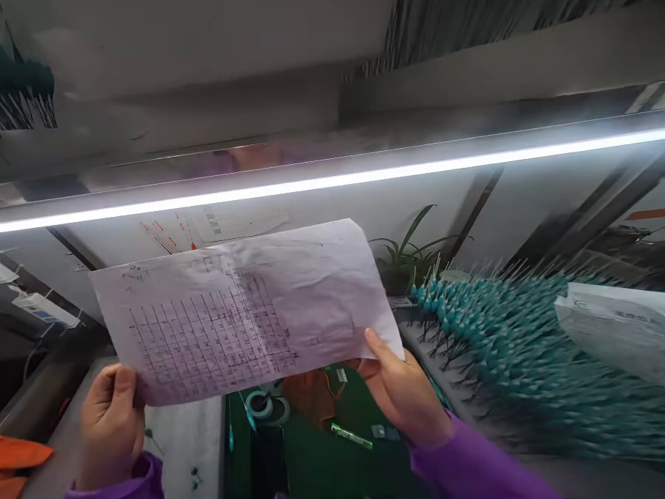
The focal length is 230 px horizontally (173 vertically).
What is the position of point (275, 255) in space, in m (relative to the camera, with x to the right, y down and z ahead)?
(-0.059, 0.008, 0.245)

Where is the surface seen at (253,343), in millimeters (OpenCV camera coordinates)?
(-85, 138, 247)

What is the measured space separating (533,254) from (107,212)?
3.169 feet

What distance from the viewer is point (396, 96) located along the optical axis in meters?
0.300

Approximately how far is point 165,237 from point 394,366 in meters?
0.680

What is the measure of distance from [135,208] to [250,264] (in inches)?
5.50

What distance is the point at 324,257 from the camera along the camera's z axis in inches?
10.54

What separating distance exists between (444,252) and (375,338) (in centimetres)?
80.3

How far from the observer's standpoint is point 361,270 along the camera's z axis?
285 millimetres

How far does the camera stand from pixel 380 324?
0.979 ft

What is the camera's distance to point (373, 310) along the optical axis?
0.296 meters

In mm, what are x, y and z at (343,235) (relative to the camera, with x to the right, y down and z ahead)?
(10, -21, 275)

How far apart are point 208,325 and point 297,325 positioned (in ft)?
0.320

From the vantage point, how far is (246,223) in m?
0.703

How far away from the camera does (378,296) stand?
0.297 metres

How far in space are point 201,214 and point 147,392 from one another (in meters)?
0.562

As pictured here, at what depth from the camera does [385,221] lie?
0.841 metres

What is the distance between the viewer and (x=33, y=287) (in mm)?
397
